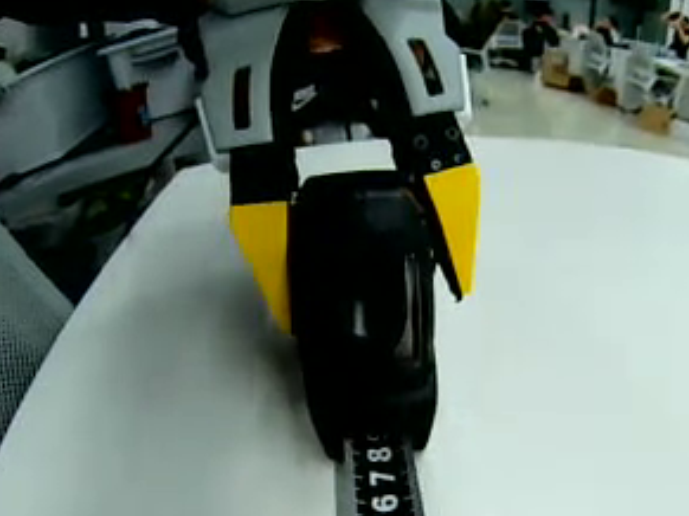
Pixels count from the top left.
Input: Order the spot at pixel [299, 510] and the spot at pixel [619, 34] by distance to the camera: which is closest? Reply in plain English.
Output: That would be the spot at pixel [299, 510].
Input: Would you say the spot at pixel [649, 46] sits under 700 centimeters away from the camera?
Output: yes
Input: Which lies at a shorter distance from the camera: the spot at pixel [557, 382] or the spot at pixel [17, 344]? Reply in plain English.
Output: The spot at pixel [557, 382] is nearer.
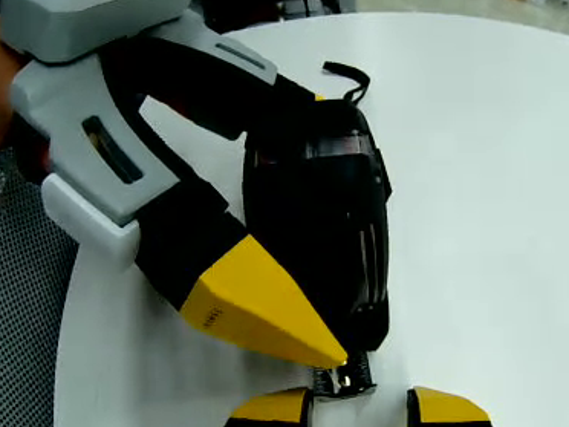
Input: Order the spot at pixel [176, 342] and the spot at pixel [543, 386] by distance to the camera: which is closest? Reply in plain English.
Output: That would be the spot at pixel [543, 386].
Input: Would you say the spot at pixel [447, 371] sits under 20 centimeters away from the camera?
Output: yes
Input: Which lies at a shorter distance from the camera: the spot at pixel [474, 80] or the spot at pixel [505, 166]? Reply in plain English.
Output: The spot at pixel [505, 166] is nearer.
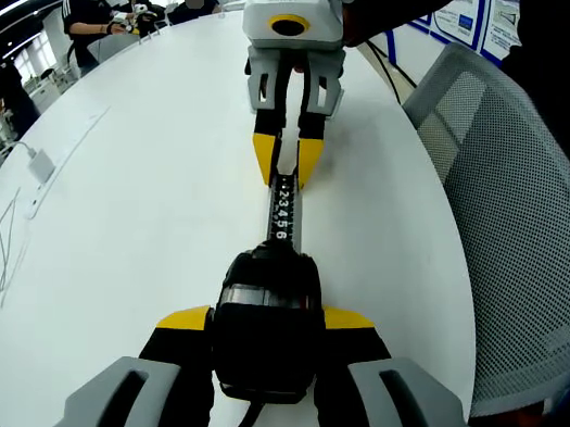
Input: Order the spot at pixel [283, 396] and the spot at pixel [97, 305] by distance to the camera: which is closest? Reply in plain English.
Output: That would be the spot at pixel [283, 396].
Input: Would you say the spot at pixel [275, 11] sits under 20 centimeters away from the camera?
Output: yes
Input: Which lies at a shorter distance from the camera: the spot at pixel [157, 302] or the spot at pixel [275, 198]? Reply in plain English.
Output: The spot at pixel [157, 302] is nearer.
